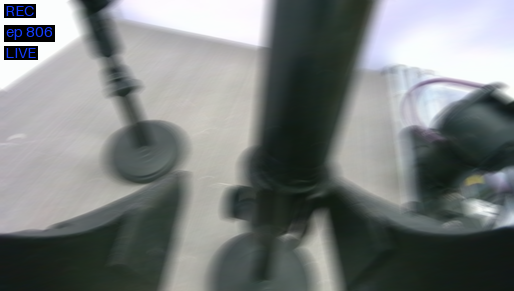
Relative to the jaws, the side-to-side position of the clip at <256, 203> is 0.2cm right.
